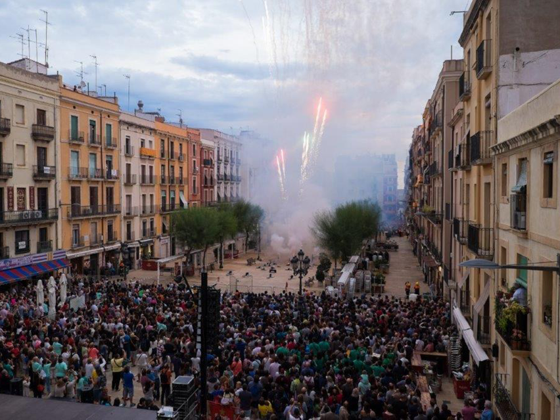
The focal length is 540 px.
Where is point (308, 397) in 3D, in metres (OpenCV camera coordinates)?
(0.66, 4.33, 12.45)

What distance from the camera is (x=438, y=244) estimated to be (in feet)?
116

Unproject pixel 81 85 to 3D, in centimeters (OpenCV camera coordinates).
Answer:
(-1596, -997, 4313)

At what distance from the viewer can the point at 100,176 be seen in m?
41.2

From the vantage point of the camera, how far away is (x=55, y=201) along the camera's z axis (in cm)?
3624

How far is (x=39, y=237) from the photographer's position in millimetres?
34607

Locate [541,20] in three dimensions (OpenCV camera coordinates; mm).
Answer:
(7827, -5658, 16248)

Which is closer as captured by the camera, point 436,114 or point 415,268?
point 436,114

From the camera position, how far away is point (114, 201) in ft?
143

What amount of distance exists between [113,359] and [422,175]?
4106cm

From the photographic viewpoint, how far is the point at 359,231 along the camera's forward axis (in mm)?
45469

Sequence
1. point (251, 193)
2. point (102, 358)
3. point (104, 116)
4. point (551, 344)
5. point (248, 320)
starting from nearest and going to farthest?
point (551, 344), point (102, 358), point (248, 320), point (104, 116), point (251, 193)

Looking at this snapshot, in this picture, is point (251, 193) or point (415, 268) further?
point (251, 193)

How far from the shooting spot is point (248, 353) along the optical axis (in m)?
16.1

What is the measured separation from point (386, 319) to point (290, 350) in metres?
5.93

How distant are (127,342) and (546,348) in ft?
40.9

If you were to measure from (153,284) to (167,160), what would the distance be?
23293mm

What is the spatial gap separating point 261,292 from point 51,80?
19.8 m

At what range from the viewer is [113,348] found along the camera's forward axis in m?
17.4

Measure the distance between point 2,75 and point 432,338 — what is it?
27673mm

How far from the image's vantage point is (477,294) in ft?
64.5

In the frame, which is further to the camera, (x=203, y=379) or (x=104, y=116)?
(x=104, y=116)

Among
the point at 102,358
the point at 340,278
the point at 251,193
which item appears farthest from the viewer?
the point at 251,193
